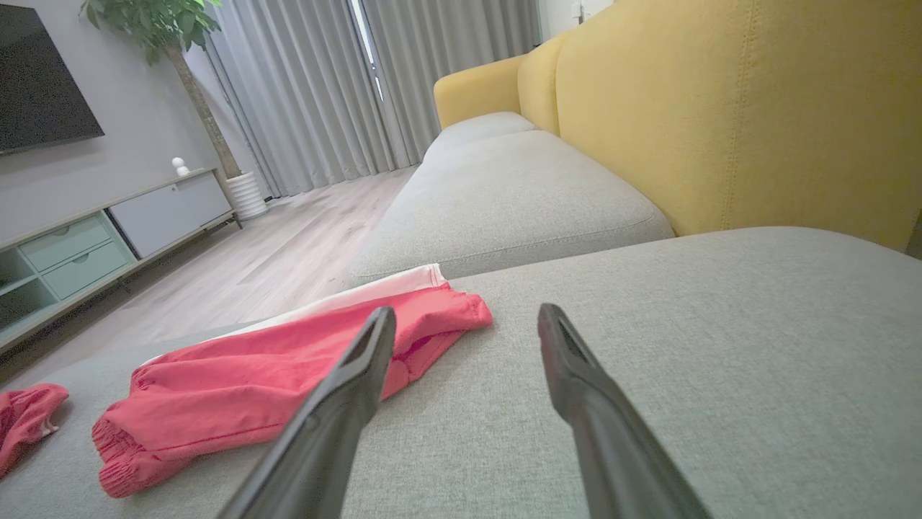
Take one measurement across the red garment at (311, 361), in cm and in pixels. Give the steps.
Real size ≈ 29.9 cm
Edge pixels: (95, 444), (480, 298)
Size in pixels = √((480 - 95)² + (444 - 298)²) = 412 px
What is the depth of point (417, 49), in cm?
309.2
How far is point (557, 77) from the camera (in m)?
1.356
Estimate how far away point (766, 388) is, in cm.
20.3
